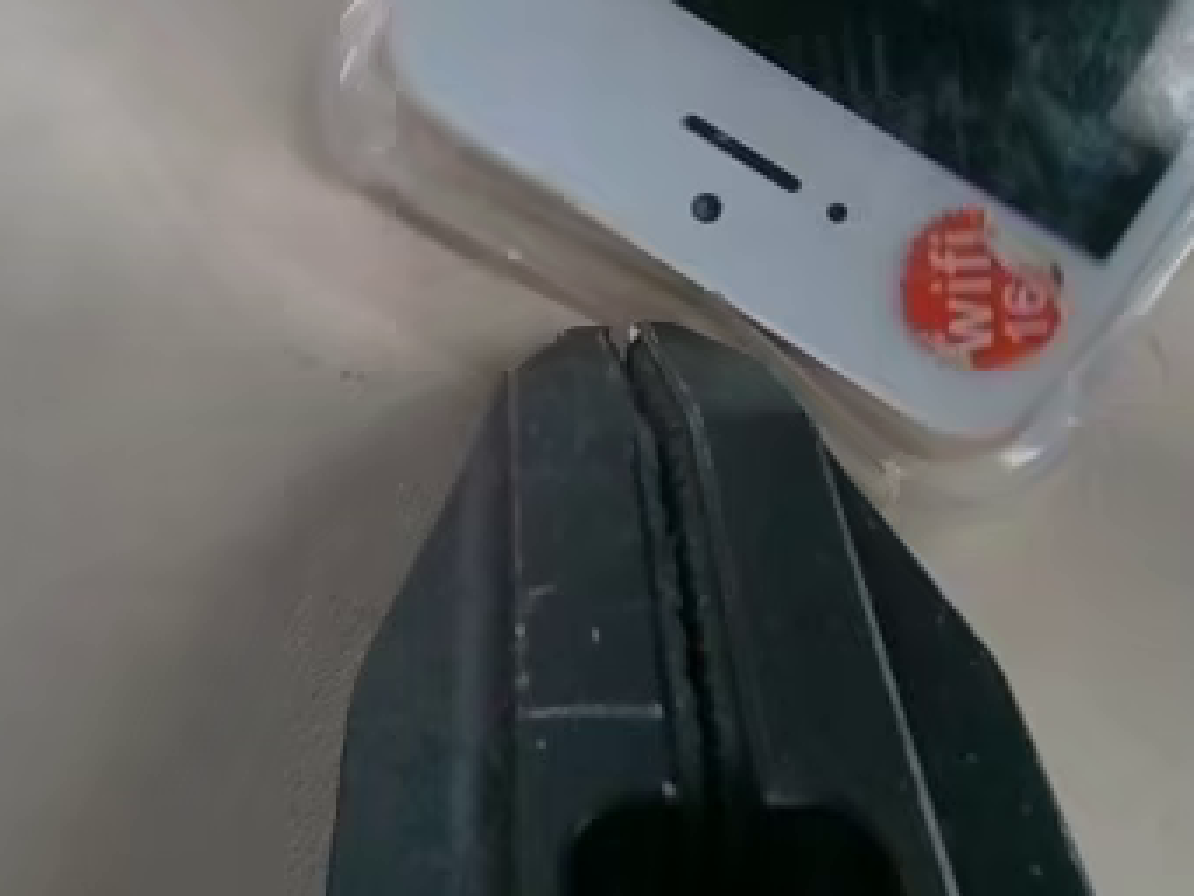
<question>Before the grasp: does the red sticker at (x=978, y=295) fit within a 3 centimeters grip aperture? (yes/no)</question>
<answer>yes</answer>
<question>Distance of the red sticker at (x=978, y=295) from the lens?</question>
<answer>about 98 millimeters</answer>
